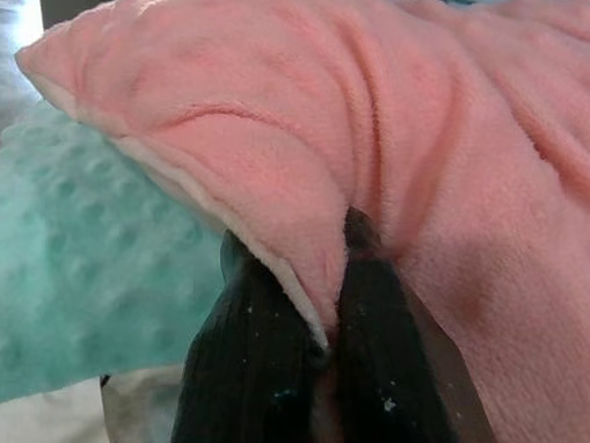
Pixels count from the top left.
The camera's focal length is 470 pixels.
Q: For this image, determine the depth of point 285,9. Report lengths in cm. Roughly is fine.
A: 11 cm, roughly.
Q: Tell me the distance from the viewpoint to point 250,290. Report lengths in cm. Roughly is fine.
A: I'd estimate 6 cm.
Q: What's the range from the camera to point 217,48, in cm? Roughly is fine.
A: That's 10 cm.
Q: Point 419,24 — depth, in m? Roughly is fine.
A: Point 419,24 sits about 0.13 m away.
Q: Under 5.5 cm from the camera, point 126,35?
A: nope
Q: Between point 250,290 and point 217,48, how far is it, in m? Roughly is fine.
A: They're about 0.06 m apart.
